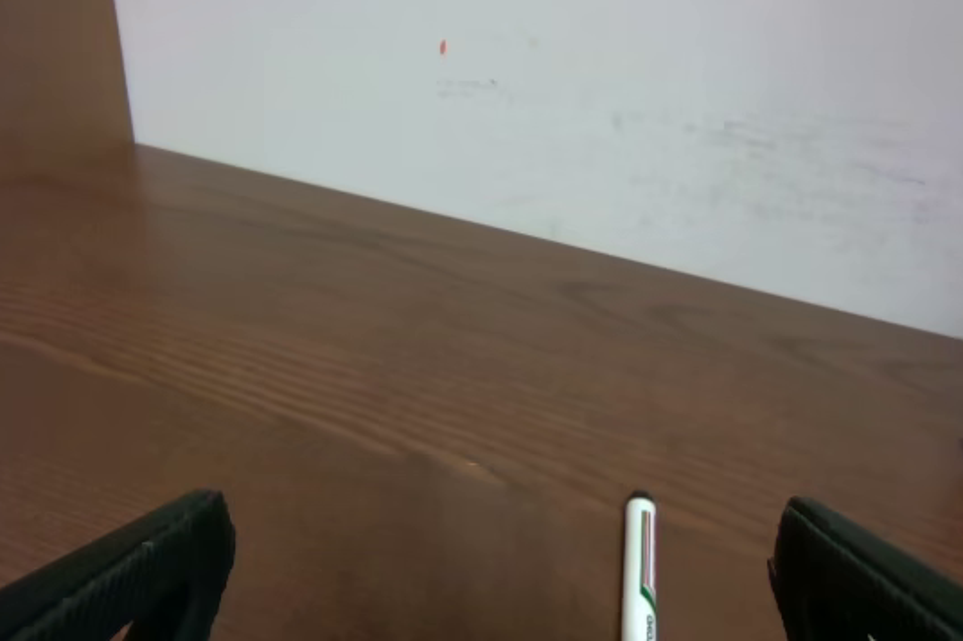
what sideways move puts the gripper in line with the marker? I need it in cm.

right: 6.5 centimeters

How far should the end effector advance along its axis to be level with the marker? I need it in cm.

about 10.9 centimeters

